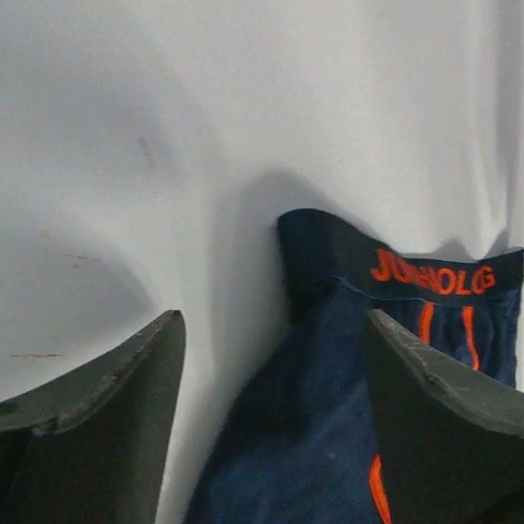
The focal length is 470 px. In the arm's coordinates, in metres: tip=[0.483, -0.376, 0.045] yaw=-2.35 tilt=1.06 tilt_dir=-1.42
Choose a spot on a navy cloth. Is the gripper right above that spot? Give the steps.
Navy cloth: pixel (324, 436)
Where the gripper would land: (213, 310)
Offset right in the picture ≈ 0.044 m
Offset up in the picture ≈ -0.058 m
Picture right, in the arm's axes = (cos(yaw), sin(yaw)) = (cos(-2.35), sin(-2.35)) = (-0.703, -0.711)
Picture up, in the arm's axes = (-sin(yaw), cos(yaw)) = (0.711, -0.703)
Move = offset right · picture right + offset up · picture up = 0.044 · (-0.703, -0.711) + (-0.058) · (0.711, -0.703) = (-0.072, 0.009) m
Target = tip + move = (0.483, -0.376) + (-0.072, 0.009) = (0.411, -0.367) m
Length of the move = √((-0.072)² + 0.009²) = 0.073 m
Lined up (within 0.02 m)? 0.073 ≥ 0.02, so no
